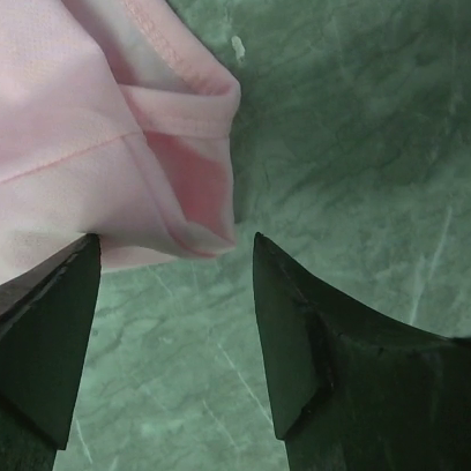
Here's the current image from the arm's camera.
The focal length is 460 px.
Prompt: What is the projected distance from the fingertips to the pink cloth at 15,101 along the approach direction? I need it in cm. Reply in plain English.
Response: Along the gripper's pointing direction, the pink cloth at 15,101 lies ahead of the fingertips by 3.4 centimetres.

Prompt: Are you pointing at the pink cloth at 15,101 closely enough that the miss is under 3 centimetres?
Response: No.

